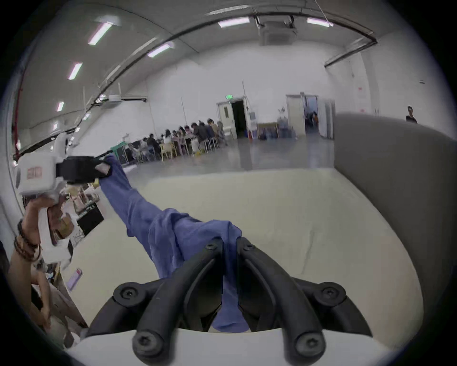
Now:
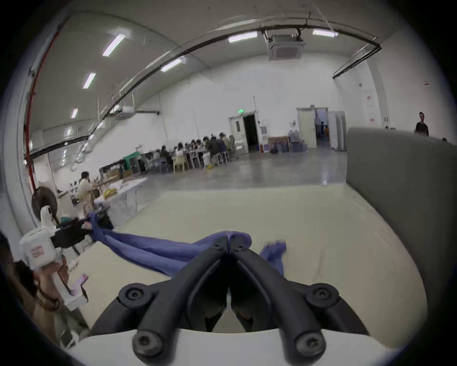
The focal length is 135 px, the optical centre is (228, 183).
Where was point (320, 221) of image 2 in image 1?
[309, 202]
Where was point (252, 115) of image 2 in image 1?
[241, 101]
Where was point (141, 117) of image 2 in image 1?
[127, 105]
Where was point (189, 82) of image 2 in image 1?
[177, 68]
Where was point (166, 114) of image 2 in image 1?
[154, 101]
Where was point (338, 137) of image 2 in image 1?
[328, 125]
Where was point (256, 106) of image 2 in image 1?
[245, 91]
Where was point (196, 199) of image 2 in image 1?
[185, 184]
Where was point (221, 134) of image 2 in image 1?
[209, 120]
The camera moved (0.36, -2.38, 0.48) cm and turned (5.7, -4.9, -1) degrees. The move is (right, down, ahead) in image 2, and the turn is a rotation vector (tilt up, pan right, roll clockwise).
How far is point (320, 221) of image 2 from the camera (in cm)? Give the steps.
Match in image 1: (309, 202)
Lens distortion: too large to triangulate
Depth ≈ 62.4 cm
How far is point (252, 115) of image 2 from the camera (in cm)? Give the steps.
Match in image 1: (241, 101)
Lens distortion: too large to triangulate
Depth ≈ 655.9 cm
